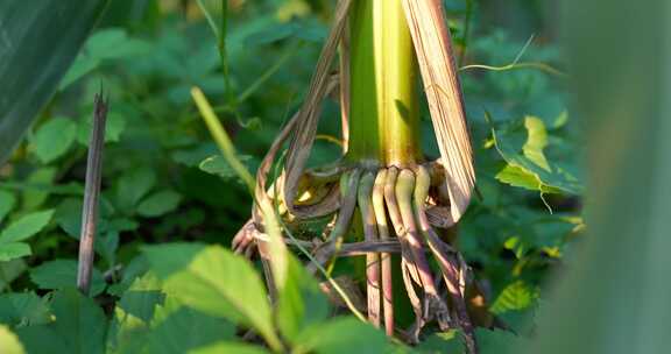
Q1. How far does the camera sit from the corn prop root at <383, 255> (cm)?
A1. 72.9 cm

Q2. Is the slender plant stem at <221, 137> more in the foreground than the vine leaf at <530, 158>?
A2. yes

Q3. What is the distance between the camera and the brown woody stick (cm)?
A3. 77.9 cm

Q4. Which one is farther, camera-wise: the spot at <661, 218> or the spot at <374, 13>?
A4. the spot at <374, 13>

Q5. How far does the broad green leaf at <214, 283> sit from the corn prop root at <383, 255> (cm)?
A5. 16.7 cm

